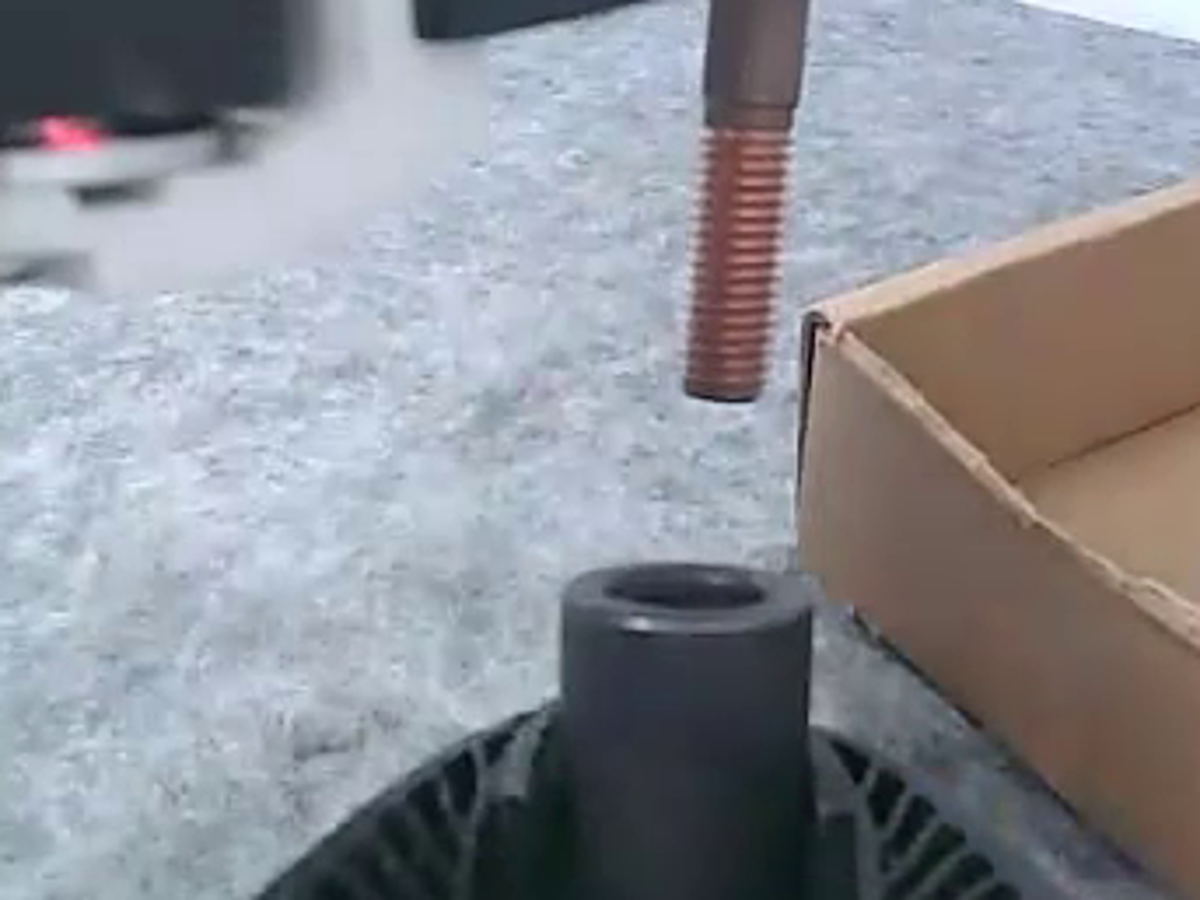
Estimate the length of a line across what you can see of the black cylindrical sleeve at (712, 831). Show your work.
Real size: about 1.8 cm
Opposite edges: (571, 827), (812, 835)
Size in the image = sqrt((812 - 571)^2 + (835 - 827)^2) = 241 px
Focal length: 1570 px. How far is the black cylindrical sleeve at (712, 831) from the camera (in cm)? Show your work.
Distance = focal length * real size / size in the image = 1570 * 1.8 / 241 = 11.7 cm
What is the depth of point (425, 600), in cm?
23.3
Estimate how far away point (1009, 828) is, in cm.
20.0
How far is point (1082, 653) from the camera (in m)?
0.189
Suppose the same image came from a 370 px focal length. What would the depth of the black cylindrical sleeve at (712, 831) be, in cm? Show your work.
Distance = focal length * real size / size in the image = 370 * 1.8 / 241 = 2.8 cm
